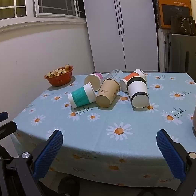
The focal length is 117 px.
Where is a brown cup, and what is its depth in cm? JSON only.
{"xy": [107, 93], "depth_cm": 36.7}
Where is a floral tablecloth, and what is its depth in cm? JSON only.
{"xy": [119, 140], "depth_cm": 26.2}
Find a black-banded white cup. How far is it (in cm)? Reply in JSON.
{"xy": [137, 92], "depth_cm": 33.3}
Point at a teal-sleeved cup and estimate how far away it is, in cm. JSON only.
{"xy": [82, 95], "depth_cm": 37.9}
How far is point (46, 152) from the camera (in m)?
0.08
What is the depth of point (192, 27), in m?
0.82
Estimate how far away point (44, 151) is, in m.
0.07
